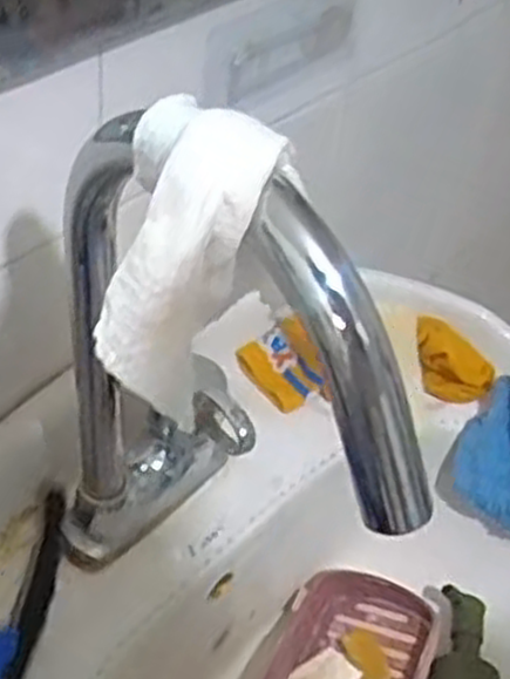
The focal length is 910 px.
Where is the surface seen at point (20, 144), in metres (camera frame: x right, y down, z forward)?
(-0.117, -0.097, 0.437)

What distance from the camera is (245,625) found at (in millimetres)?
636

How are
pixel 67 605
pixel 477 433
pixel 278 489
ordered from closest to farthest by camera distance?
pixel 67 605 → pixel 278 489 → pixel 477 433

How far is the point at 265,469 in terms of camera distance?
59.8 cm

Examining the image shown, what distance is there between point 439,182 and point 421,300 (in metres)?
1.013

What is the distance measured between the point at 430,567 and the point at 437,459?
8.0 centimetres

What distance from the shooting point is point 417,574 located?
2.240 ft

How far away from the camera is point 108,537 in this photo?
0.542 metres

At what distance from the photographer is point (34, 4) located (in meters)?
2.454

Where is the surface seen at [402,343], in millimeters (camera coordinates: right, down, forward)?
(107, 1, 675)

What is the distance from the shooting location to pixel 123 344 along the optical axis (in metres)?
0.275

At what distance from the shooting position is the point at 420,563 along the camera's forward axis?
2.246 ft

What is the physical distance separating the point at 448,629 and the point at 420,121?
97.5 centimetres

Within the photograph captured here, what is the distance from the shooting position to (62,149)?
458 millimetres

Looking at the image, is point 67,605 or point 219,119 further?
point 67,605

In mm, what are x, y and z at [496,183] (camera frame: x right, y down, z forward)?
(431, -281, 1633)

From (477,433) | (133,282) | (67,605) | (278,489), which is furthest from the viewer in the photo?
(477,433)

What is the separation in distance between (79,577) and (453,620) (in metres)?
0.273

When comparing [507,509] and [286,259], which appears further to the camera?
[507,509]

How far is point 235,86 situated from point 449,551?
368 millimetres

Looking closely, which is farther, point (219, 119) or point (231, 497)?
point (231, 497)

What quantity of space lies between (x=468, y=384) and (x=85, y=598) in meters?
0.307

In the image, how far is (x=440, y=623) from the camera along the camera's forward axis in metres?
0.668
